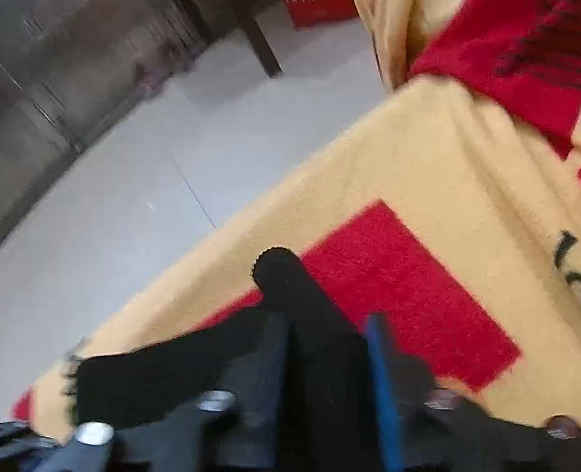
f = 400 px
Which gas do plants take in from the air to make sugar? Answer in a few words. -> Carbon dioxide
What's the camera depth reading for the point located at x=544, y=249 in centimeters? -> 11.1 cm
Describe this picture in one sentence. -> A blurry, tilted close-up shows yellow fabric with red patches, dark shapes along the bottom edge, and a plain grey surface behind it.
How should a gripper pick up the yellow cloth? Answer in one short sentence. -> Pinch a fold or an edge of it and lift slowly so it doesn't snag.
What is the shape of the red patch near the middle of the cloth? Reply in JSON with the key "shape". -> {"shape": "rectangle"}
